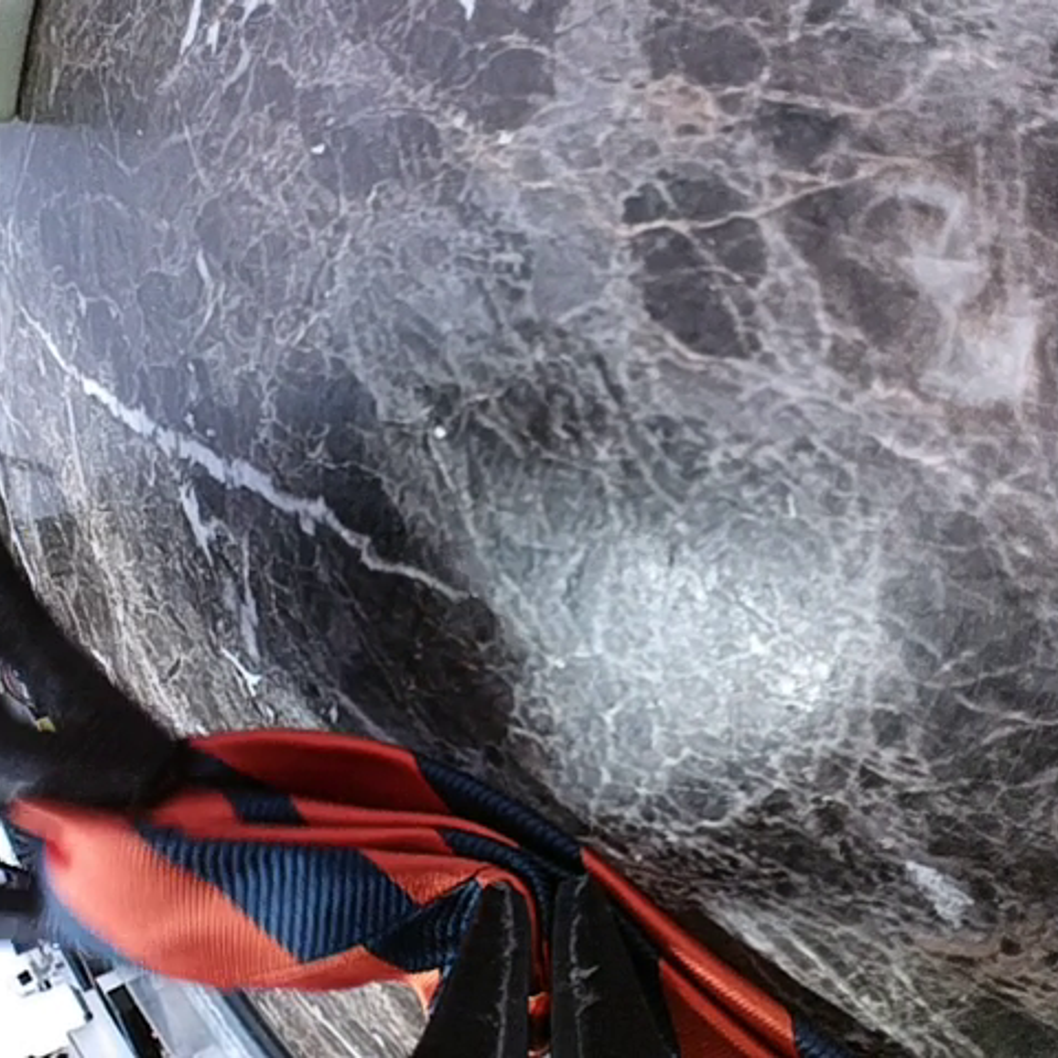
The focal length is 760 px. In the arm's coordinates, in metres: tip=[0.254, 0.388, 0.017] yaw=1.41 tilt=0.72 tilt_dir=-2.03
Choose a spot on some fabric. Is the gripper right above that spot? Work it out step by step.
Fabric: at (316, 860)
Going straight down, the gripper lands at: (539, 913)
Offset right in the picture ≈ -0.020 m
Offset up in the picture ≈ 0.011 m
Picture right, in the arm's axes = (cos(yaw), sin(yaw)) = (cos(1.41), sin(1.41)) = (0.160, 0.987)
Picture up, in the arm's axes = (-sin(yaw), cos(yaw)) = (-0.987, 0.160)
Move = offset right × picture right + offset up × picture up = -0.020 × (0.160, 0.987) + 0.011 × (-0.987, 0.160) = (-0.014, -0.018) m
Target = tip + move = (0.254, 0.388) + (-0.014, -0.018) = (0.240, 0.370) m
Distance to move = √((-0.014)² + (-0.018)²) = 0.023 m
Lined up (within 0.02 m)? 0.023 ≥ 0.02, so no
